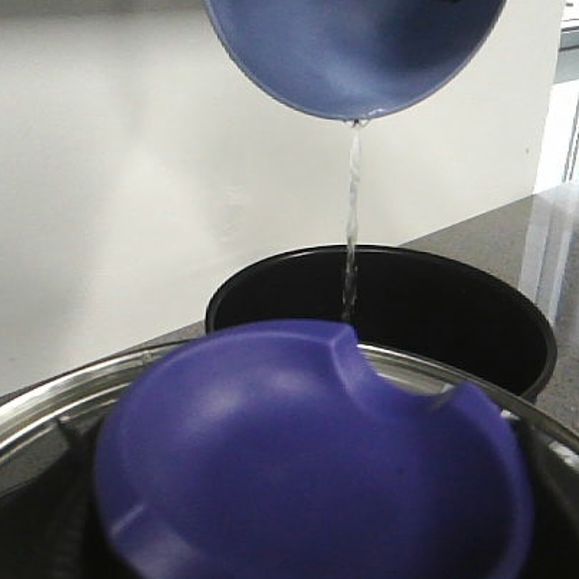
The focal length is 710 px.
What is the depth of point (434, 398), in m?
0.104
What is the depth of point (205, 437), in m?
0.100
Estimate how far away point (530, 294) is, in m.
0.685
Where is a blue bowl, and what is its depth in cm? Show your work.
Position in the image: (326, 23)
Edge pixels: (216, 31), (488, 31)
Apparent size = 488 - 216 = 272 px
True size: about 13.1 cm
Depth = focal length * true size / apparent size = 710 * 13.1 / 272 = 34.2 cm
